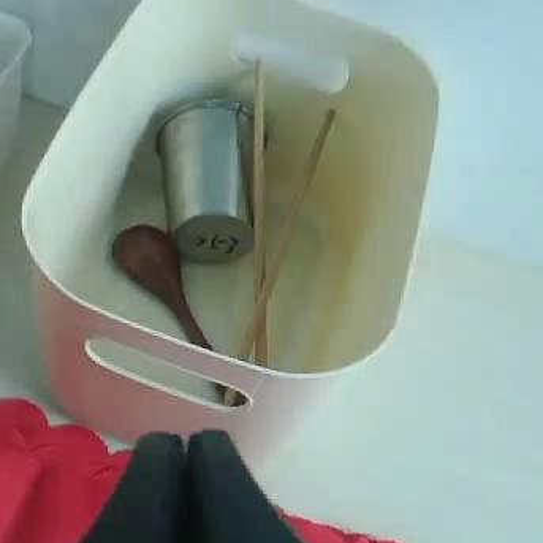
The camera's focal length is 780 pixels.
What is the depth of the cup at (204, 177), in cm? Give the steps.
Real size ≈ 10.5 cm
Endpoints: (201, 100), (208, 263)
Size in the image = √((208 − 201)² + (263 − 100)²) = 163 px
Depth = focal length × real size / size in the image = 780 × 10.5 / 163 = 50.2 cm
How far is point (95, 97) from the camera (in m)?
0.41
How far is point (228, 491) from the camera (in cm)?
9.6
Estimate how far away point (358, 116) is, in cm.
49.0
